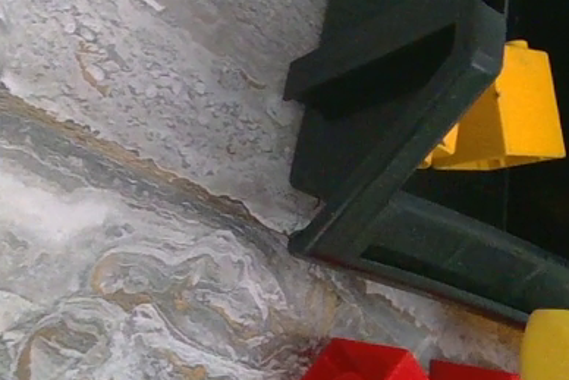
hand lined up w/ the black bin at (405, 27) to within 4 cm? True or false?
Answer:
false
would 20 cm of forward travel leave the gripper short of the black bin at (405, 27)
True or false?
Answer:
false
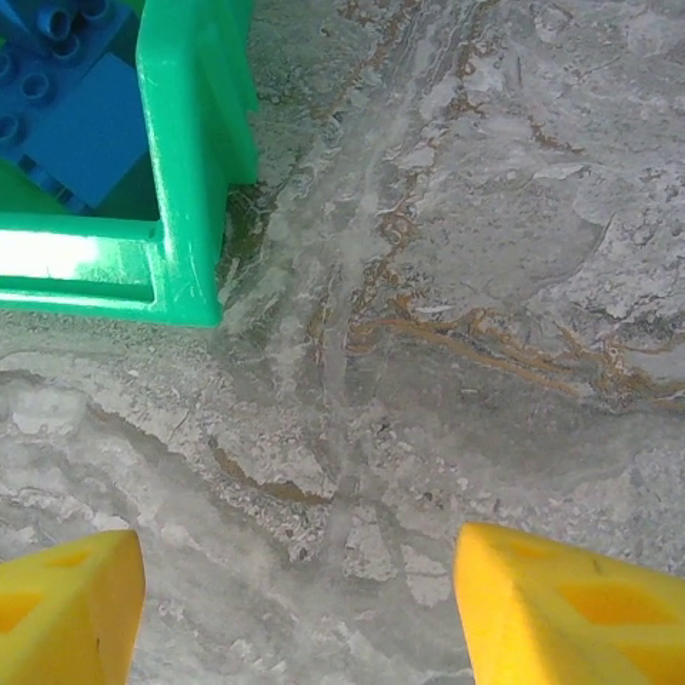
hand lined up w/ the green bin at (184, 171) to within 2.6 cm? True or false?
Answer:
false
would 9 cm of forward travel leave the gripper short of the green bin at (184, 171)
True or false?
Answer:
false
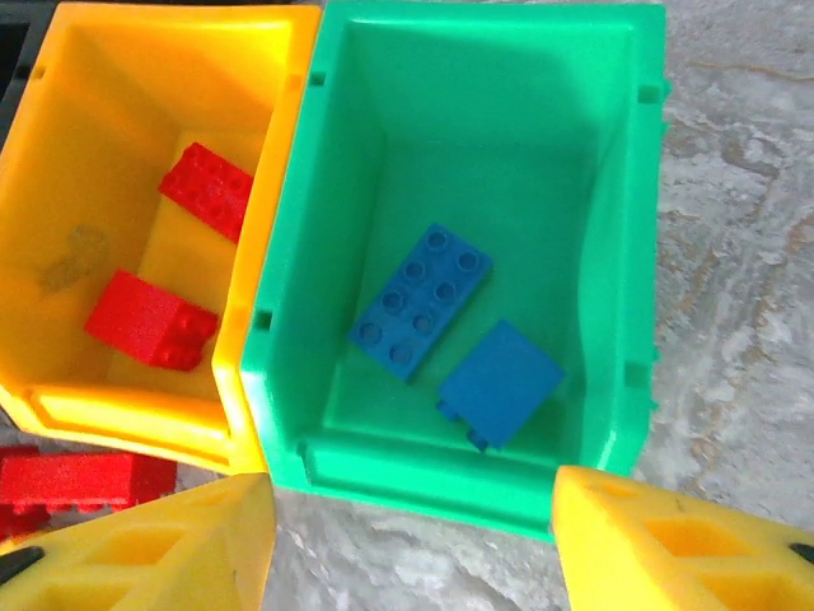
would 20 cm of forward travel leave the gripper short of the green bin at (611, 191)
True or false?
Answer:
false
